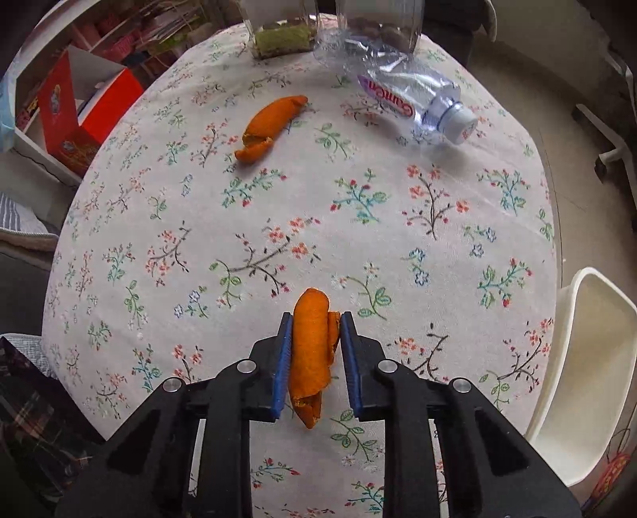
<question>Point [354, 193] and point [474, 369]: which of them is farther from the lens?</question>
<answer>point [354, 193]</answer>
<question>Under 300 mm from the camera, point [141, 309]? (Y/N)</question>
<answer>Y</answer>
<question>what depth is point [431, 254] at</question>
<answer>approx. 139 mm</answer>
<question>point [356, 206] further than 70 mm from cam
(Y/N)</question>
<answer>Y</answer>
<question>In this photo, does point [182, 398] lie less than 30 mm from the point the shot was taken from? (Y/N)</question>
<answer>N</answer>
